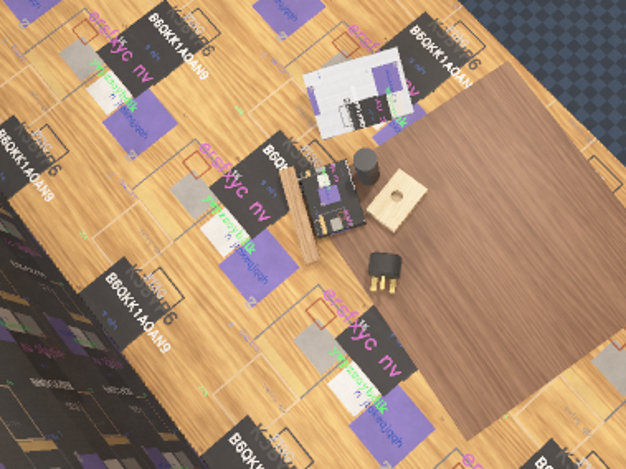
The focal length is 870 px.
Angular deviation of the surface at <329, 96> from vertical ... 51 deg
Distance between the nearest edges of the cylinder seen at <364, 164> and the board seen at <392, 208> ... 1.4 cm
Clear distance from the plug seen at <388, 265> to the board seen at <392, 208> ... 3.2 cm
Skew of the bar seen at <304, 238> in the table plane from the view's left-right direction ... 74 deg
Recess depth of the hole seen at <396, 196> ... 1.1 cm
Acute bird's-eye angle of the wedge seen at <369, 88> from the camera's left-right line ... 16 deg
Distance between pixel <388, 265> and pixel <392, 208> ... 7.8 cm
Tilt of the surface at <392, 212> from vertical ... 90 deg
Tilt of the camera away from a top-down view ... 14 deg
